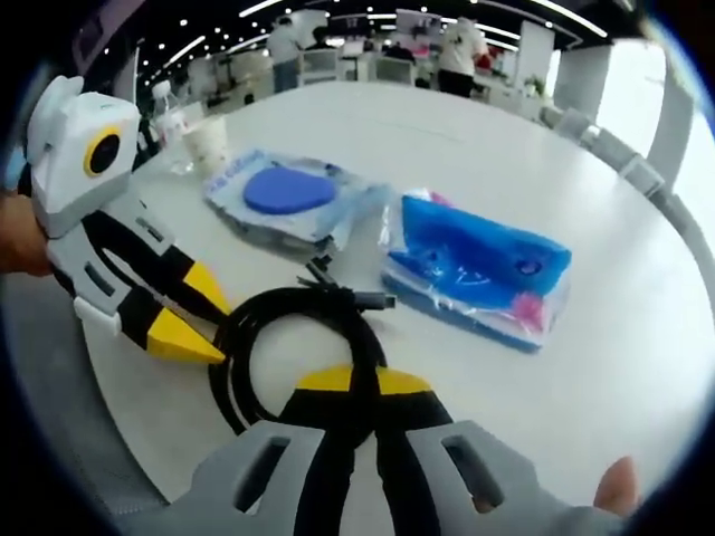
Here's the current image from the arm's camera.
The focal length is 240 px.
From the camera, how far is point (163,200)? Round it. about 26 centimetres
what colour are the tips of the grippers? yellow
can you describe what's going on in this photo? two grippers with yellow tips are reaching toward a coiled black cable on a white table. two plastic packets with blue on them lie behind the cable, with a cup and a clear bottle off to the left. in the background there's a bright office-like room with a few people in it.
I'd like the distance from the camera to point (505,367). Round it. about 12 centimetres
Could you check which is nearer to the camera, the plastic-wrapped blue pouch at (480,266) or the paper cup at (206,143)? the plastic-wrapped blue pouch
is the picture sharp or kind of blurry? a bit soft and blurry
